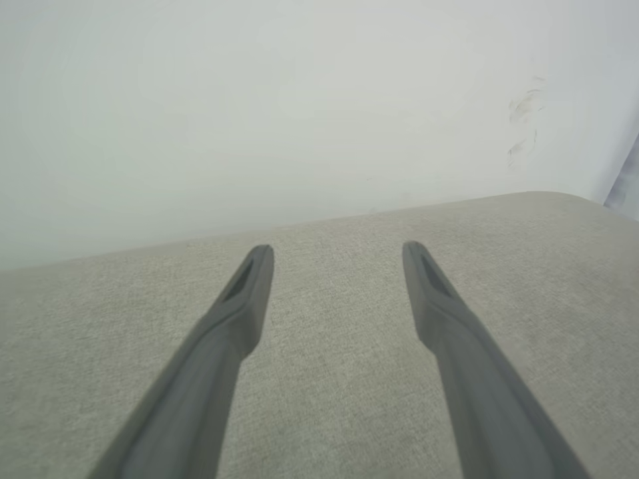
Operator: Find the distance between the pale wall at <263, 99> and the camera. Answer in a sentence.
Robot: I'd say 46.8 centimeters.
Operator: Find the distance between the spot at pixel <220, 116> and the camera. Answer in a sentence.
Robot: I'd say 46.3 centimeters.
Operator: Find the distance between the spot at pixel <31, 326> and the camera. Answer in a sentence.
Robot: I'd say 24.7 centimeters.
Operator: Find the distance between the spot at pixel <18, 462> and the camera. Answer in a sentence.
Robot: I'd say 16.5 centimeters.
